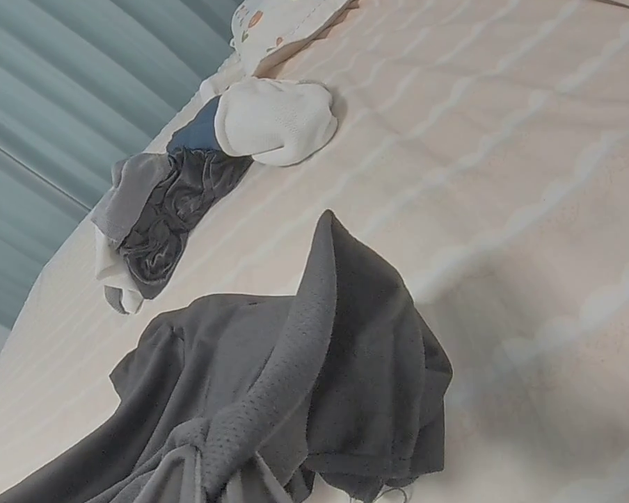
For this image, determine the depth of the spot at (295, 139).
I'd say 42.5cm.
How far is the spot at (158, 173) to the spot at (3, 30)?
Best guess: 153.1cm.
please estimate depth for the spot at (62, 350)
The spot at (62, 350) sits about 64.1cm away.
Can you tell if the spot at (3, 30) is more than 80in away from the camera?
no
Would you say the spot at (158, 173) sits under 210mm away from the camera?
no
